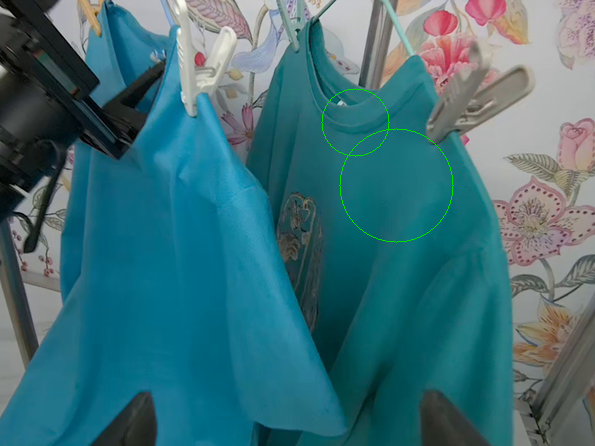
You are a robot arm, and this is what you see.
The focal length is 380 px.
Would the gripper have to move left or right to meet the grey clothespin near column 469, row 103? That's right.
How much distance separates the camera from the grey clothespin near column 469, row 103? Approximately 17.9 centimeters.
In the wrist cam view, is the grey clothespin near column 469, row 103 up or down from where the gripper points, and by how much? 4.6 centimeters up relative to the gripper axis.
